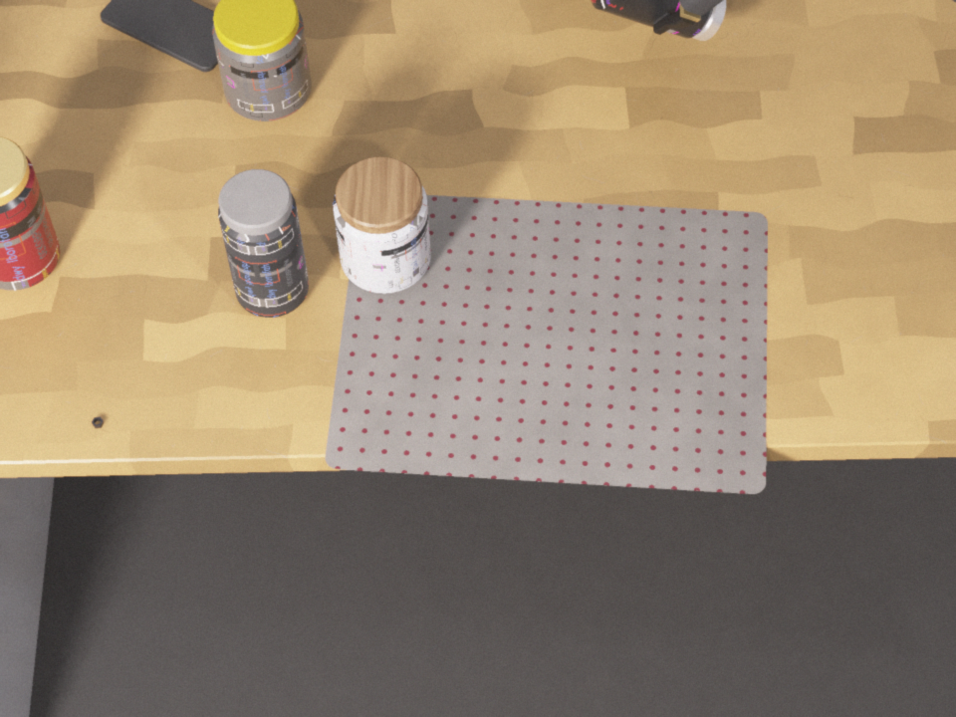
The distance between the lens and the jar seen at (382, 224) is 1.88 meters.
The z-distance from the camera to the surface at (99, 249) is 2.01 meters.
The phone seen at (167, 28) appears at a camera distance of 2.14 meters.
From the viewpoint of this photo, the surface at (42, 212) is 1.93 meters away.
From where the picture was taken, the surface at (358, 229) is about 1.89 meters away.
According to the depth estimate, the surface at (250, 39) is 1.99 meters from the camera.
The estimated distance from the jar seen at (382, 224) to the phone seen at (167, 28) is 0.41 meters.
